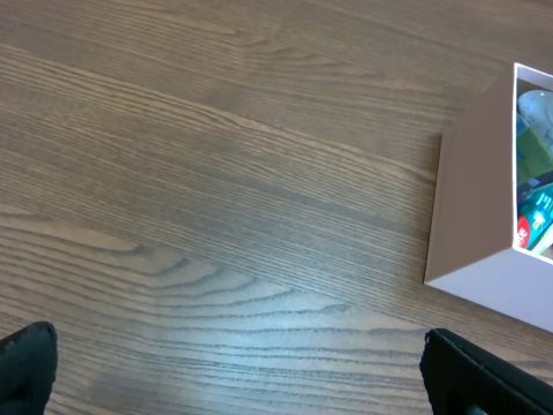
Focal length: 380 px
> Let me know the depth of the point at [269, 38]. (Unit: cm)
43.9 cm.
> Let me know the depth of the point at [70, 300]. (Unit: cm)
27.1 cm.
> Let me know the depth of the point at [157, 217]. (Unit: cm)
31.5 cm.
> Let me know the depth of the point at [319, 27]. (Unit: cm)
46.7 cm.
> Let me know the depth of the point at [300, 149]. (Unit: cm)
38.0 cm.
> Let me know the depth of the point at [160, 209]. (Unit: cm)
31.9 cm.
